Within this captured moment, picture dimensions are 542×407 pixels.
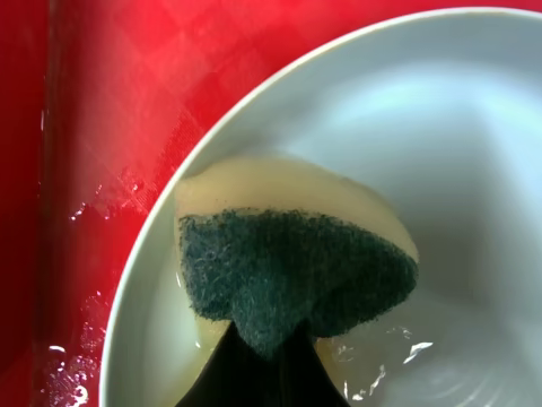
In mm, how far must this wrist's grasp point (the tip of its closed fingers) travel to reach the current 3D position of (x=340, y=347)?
25

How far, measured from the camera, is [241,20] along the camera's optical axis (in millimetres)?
96

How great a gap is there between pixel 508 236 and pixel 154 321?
10.5cm

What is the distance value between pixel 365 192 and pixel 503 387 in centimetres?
8.2

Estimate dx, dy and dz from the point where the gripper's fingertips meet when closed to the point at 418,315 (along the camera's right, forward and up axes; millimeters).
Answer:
(46, 13, 1)

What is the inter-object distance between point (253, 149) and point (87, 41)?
0.160 ft

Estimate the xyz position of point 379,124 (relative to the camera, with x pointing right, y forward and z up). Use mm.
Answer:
(29, 99, 21)

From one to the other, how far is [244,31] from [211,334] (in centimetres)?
8.0

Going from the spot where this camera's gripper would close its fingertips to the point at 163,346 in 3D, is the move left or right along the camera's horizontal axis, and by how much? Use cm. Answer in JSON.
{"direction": "left", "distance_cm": 2.6}

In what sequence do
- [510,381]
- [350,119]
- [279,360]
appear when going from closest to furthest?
[279,360] → [350,119] → [510,381]

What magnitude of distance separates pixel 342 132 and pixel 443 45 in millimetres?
33

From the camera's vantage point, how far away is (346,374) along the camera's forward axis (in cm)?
10.6

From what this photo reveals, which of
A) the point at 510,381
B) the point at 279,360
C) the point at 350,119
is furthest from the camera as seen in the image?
the point at 510,381

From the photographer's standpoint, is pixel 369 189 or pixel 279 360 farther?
pixel 369 189

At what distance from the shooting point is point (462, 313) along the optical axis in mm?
111

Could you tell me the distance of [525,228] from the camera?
0.365ft

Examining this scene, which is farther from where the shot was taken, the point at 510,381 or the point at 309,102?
the point at 510,381

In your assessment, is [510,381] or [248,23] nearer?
[248,23]

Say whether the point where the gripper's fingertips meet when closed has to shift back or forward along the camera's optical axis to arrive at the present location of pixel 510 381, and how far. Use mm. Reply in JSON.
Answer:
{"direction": "forward", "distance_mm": 23}

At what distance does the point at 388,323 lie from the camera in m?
0.107

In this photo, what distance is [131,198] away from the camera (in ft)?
0.314

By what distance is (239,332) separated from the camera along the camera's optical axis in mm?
76

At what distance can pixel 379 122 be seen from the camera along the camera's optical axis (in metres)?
0.099

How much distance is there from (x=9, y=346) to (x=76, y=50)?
0.246 feet

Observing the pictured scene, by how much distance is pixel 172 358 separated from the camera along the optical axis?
96 mm

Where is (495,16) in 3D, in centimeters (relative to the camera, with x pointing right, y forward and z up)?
(5.6, 9.1, 4.7)

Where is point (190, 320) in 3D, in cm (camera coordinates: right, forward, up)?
(-2.1, 9.5, -3.0)
